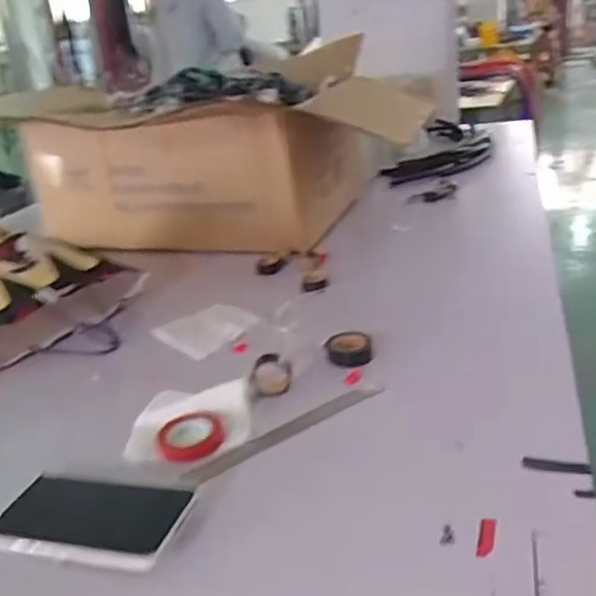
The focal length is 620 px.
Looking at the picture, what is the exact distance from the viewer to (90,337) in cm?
78.3

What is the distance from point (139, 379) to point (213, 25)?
2362mm

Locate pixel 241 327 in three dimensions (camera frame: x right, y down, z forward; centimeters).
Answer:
(-7.1, 3.7, 76.8)

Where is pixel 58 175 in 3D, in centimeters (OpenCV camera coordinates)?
(-45.4, -23.3, 116.4)

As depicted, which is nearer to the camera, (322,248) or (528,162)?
(322,248)

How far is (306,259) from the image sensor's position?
0.926 meters

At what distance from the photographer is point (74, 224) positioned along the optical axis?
1.282 m

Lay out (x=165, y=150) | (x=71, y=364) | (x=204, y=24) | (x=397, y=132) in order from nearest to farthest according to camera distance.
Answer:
(x=71, y=364), (x=165, y=150), (x=397, y=132), (x=204, y=24)

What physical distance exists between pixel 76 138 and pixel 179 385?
583 mm

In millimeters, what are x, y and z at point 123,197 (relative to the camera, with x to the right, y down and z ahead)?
(-320, -184, 1128)

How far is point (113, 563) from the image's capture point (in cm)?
43.2

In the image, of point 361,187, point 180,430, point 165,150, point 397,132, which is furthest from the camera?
point 361,187

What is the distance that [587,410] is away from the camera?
5.115 ft

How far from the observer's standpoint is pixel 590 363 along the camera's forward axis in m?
1.624

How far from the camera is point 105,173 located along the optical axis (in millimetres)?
1097

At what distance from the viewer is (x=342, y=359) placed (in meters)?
0.671

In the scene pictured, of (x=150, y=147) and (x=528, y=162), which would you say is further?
(x=528, y=162)

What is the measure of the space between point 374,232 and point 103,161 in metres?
0.490

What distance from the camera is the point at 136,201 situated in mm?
1133

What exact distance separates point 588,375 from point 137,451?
1385 mm

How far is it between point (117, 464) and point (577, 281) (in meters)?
2.036

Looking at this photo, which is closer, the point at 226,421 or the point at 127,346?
the point at 226,421

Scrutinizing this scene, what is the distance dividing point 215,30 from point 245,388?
2474mm
